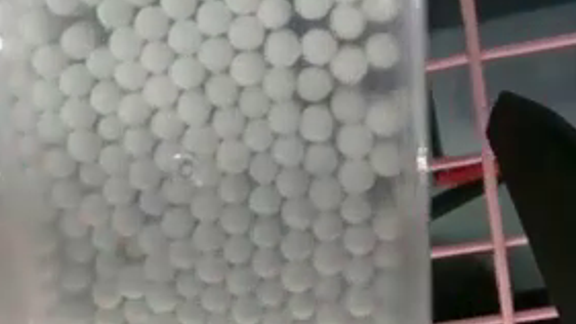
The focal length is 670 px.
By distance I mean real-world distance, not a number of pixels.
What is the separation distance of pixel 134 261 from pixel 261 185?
21 mm

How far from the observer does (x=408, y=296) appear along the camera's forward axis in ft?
0.30

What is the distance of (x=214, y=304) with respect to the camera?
91 millimetres

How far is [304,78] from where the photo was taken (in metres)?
0.09

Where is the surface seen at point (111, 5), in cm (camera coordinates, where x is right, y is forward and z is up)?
(-2.3, 8.4, 2.0)

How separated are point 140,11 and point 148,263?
0.110 feet

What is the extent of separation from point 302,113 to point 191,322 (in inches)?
1.27

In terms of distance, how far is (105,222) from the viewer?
8.9 centimetres

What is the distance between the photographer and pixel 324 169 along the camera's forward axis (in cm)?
8.7

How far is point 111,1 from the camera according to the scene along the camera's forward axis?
84 millimetres

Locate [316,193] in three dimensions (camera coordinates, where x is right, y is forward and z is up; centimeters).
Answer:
(0.3, 8.8, -0.4)

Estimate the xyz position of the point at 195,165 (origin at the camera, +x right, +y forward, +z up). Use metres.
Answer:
(-0.012, 0.086, 0.000)

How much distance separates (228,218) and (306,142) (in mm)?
14

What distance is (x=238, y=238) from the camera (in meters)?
0.09

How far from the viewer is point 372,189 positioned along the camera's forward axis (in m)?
0.09

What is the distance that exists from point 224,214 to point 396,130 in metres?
0.02

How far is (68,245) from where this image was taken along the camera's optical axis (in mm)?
91
